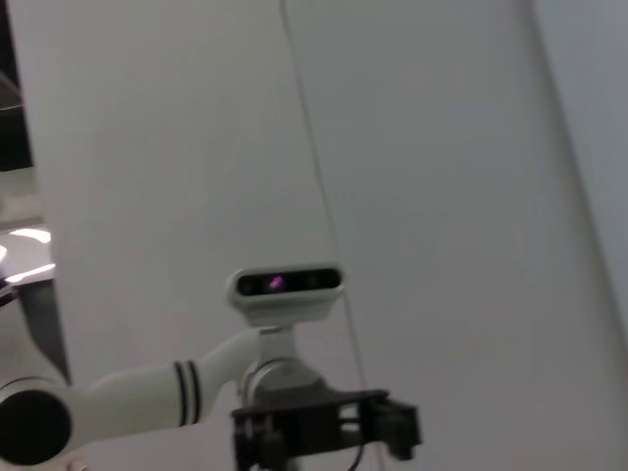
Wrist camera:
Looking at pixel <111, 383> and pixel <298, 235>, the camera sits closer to pixel <111, 383>.
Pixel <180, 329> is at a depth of 82.4 cm.
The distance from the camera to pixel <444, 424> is 82.5 cm.
